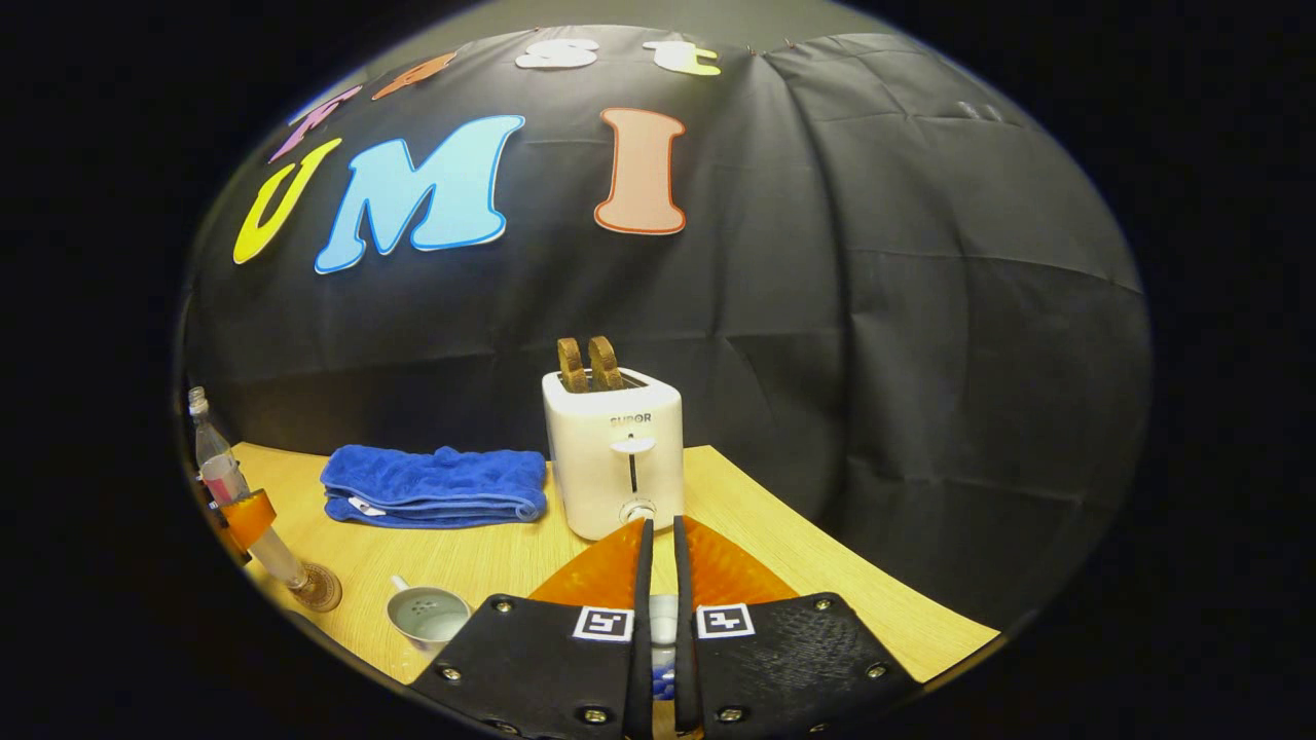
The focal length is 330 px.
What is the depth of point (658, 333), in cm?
52.5
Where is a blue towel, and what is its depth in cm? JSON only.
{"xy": [449, 489], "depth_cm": 31.2}
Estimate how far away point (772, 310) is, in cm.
51.1
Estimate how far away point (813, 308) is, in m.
0.473
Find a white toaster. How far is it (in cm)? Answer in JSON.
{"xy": [614, 428], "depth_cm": 26.7}
